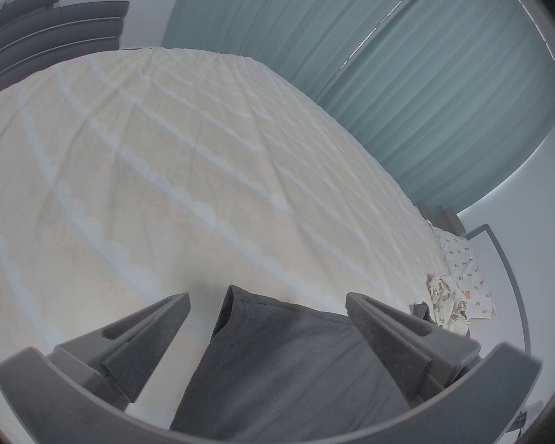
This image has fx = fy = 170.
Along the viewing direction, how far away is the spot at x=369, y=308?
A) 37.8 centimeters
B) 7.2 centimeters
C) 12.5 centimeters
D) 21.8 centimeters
B) 7.2 centimeters
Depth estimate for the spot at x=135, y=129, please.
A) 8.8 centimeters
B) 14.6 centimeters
B) 14.6 centimeters
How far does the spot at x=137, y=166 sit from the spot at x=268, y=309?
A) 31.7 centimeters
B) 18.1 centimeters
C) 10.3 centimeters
B) 18.1 centimeters
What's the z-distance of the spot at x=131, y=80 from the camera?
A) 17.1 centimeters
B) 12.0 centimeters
A) 17.1 centimeters
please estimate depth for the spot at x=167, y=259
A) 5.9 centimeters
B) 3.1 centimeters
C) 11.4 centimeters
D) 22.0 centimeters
C) 11.4 centimeters
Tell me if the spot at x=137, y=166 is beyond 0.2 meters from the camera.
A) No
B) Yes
A) No
